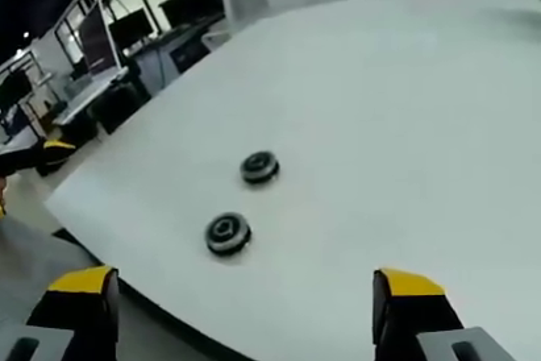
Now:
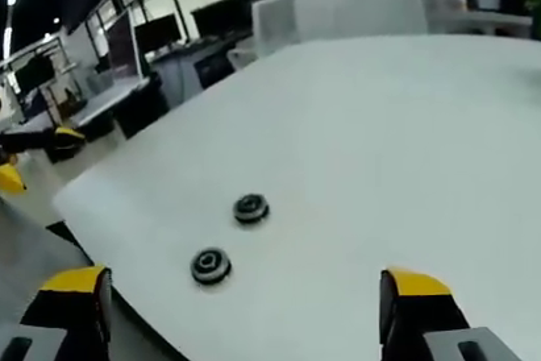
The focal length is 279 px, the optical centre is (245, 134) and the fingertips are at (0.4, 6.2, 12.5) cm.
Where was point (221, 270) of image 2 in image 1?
[240, 237]
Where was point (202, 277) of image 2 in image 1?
[218, 247]
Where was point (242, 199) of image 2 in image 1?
[249, 158]
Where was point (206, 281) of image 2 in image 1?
[223, 251]
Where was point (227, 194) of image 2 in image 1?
[229, 161]
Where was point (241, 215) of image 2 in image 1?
[250, 175]
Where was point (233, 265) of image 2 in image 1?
[252, 230]
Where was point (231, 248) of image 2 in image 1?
[246, 211]
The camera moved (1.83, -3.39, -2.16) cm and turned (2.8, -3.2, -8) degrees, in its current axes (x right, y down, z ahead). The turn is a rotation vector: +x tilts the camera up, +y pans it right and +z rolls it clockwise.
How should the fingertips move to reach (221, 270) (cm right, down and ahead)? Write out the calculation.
In image 1: (240, 237)
Lens distortion: too large to triangulate
Depth by eye ≈ 25.4 cm
Right of the camera ≈ -2.4 cm
Down from the camera ≈ 13.5 cm
Offset = (right, down, depth) - fingertips = (-2.4, 13.5, 25.4) - (0.4, 6.2, 12.5) = (-2.8, 7.3, 12.9) cm
If I closed now, would that point be between the fingertips? no
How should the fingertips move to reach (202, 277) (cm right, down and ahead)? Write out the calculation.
In image 1: (218, 247)
Lens distortion: too large to triangulate
Depth by eye ≈ 25.3 cm
Right of the camera ≈ -4.4 cm
Down from the camera ≈ 14.4 cm
Offset = (right, down, depth) - fingertips = (-4.4, 14.4, 25.3) - (0.4, 6.2, 12.5) = (-4.8, 8.2, 12.8) cm
If I closed now, would that point be between the fingertips? no
